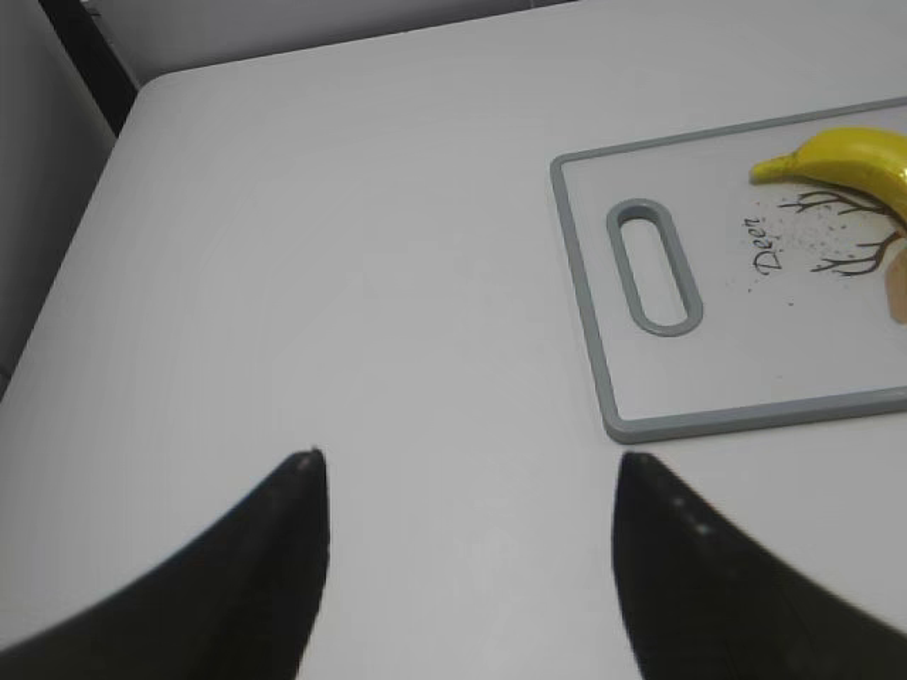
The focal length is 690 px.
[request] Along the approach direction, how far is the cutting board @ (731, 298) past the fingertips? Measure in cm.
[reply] 28.1 centimeters.
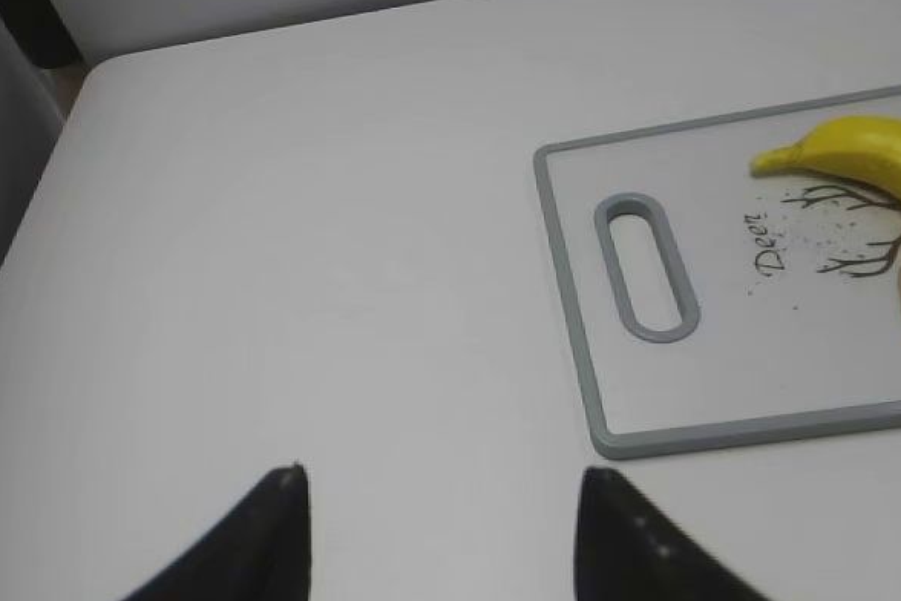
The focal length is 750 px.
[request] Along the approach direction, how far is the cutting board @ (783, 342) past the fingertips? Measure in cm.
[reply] 25.2 centimeters.
